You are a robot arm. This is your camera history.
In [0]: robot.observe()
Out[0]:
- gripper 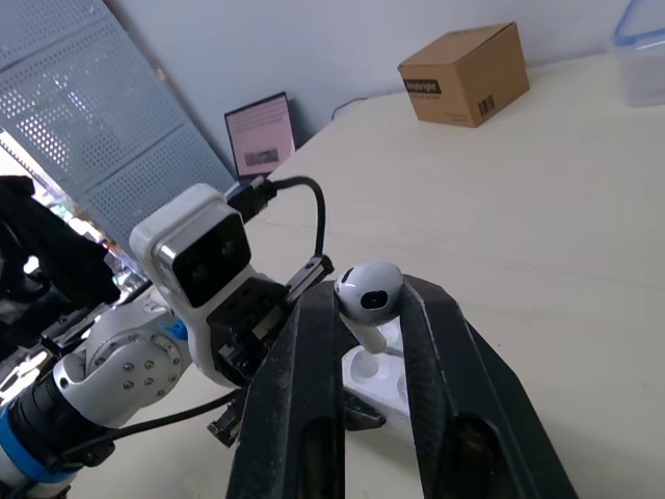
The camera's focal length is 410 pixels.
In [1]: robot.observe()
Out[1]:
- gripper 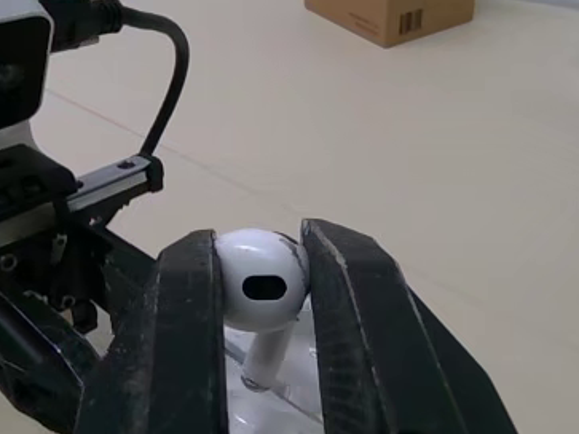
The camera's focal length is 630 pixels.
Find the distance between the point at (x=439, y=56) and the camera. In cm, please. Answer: 58.0
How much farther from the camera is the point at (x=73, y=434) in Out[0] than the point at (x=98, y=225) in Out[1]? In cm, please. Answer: 5.7
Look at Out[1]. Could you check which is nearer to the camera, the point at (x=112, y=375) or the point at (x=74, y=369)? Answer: point at (x=112, y=375)
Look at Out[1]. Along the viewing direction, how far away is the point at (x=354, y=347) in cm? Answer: 7.0
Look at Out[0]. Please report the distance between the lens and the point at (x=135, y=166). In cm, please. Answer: 138.2
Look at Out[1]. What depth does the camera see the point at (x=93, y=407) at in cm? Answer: 6.2
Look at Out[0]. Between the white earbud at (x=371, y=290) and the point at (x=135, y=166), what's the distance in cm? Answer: 149.0
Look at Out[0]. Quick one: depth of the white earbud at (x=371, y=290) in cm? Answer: 9.3
